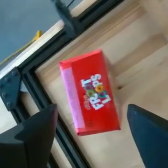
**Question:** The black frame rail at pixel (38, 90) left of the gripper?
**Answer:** yes

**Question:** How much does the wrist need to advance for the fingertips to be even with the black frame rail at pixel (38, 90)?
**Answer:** approx. 15.4 cm

